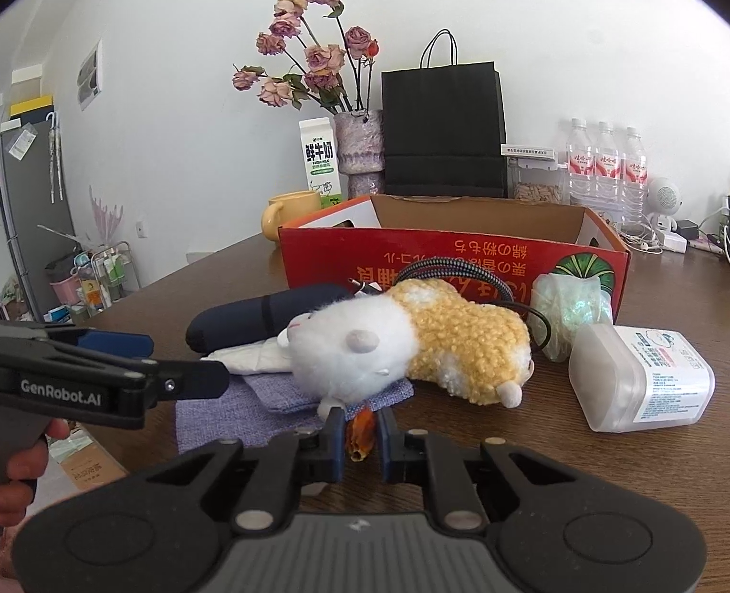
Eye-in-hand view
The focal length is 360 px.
1. Depth to the spot at pixel (524, 193), please.
A: 24.0 inches
B: 52.3 inches
C: 35.4 inches
A: 24.0 inches
2. Tell me the distance from the viewpoint to the frosted plastic container seen at (641, 379).
A: 9.0 inches
B: 5.2 inches
B: 5.2 inches
3. Estimate the real-world distance between the crumpled bag seen at (569, 306) and the frosted plastic container seen at (641, 379).
A: 2.9 inches
B: 5.8 inches
C: 11.7 inches
D: 1.4 inches
A: 2.9 inches
4. Distance of the crumpled bag seen at (569, 306) from the lens?
A: 7.7 inches
B: 12.2 inches
C: 19.3 inches
A: 7.7 inches
5. depth of the spot at pixel (275, 280)
A: 7.9 inches
B: 16.7 inches
B: 16.7 inches
6. The spot at pixel (590, 360) and the spot at pixel (524, 150): which one is nearer to the camera?
A: the spot at pixel (590, 360)
B: the spot at pixel (524, 150)
A: the spot at pixel (590, 360)
7. Estimate the distance between the camera and the spot at pixel (175, 205).
A: 26.1 inches
B: 50.0 inches
B: 50.0 inches
